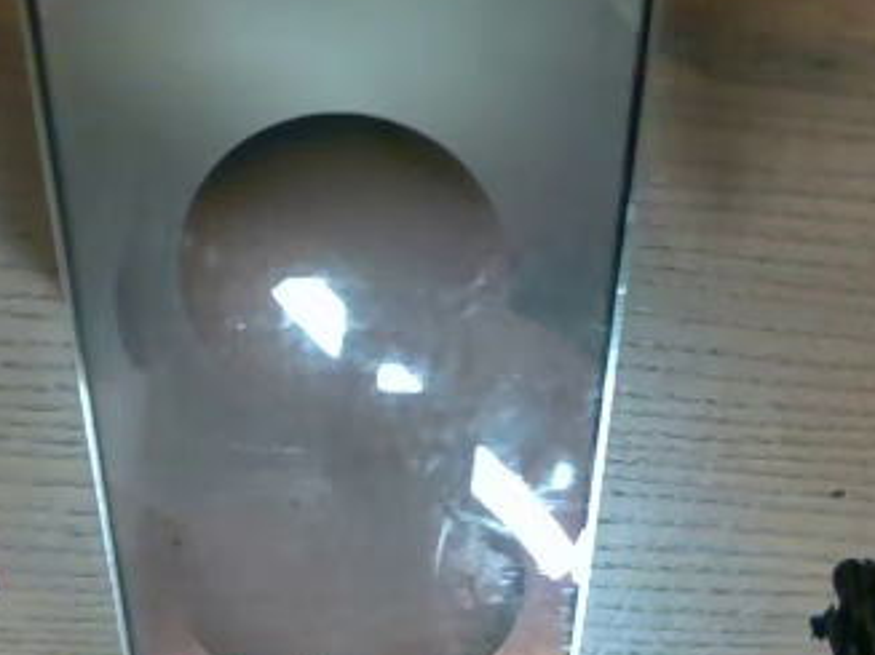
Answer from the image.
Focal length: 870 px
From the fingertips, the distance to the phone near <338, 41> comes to 7 centimeters.
